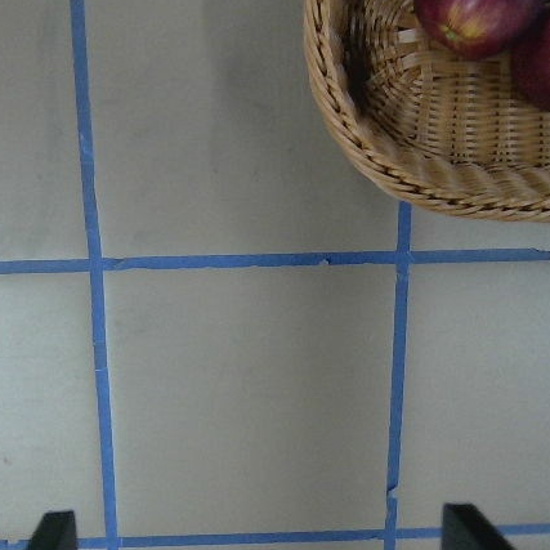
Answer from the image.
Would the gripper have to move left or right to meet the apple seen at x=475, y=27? right
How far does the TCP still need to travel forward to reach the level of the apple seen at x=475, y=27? 23.5 centimeters
